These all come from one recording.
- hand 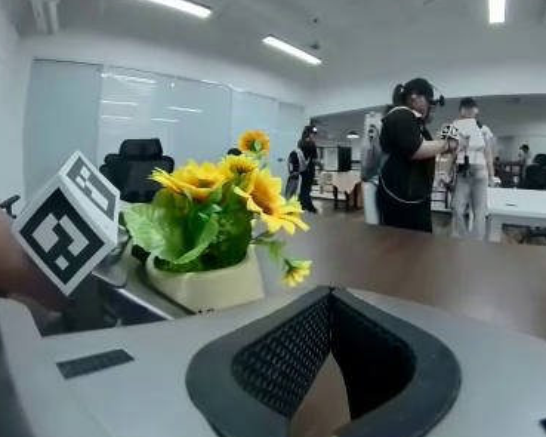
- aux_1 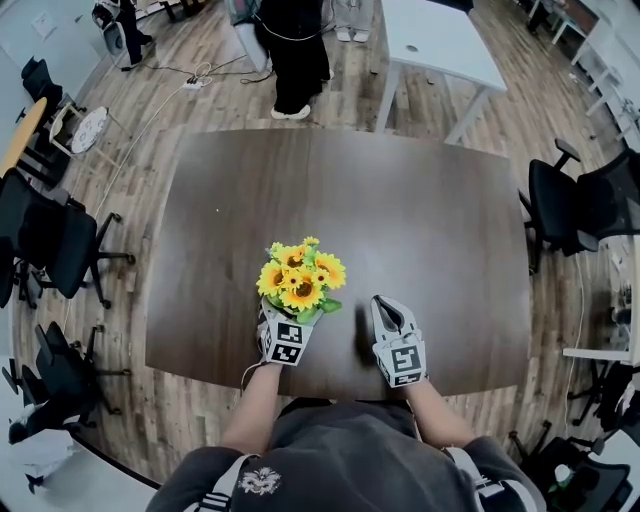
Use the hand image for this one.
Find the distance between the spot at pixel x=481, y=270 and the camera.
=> 33 cm
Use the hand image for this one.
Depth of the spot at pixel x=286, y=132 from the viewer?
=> 500 cm
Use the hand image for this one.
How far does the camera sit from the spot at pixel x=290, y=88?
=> 476 cm
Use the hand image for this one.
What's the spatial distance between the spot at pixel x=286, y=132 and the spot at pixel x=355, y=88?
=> 193 cm
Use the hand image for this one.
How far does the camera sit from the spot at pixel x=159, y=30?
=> 287 cm
